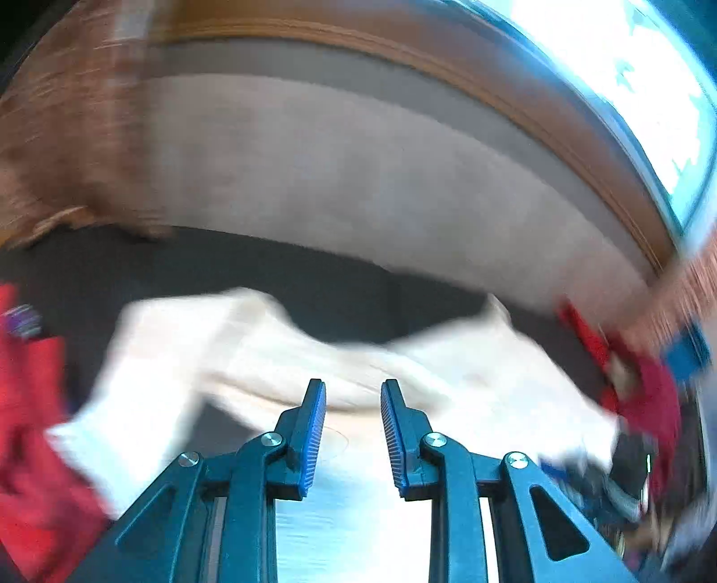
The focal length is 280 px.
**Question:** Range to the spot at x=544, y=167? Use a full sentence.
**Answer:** The spot at x=544, y=167 has a depth from the camera of 14.3 in.

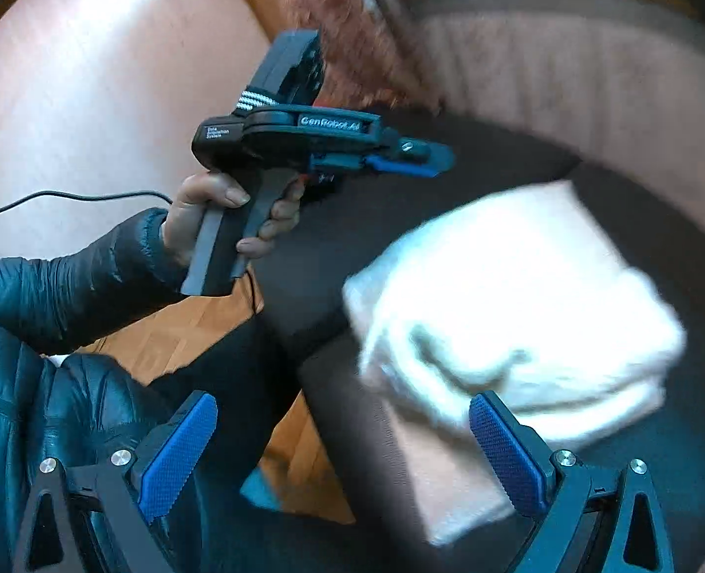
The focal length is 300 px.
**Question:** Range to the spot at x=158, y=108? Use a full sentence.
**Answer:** The spot at x=158, y=108 has a depth from the camera of 53.2 in.

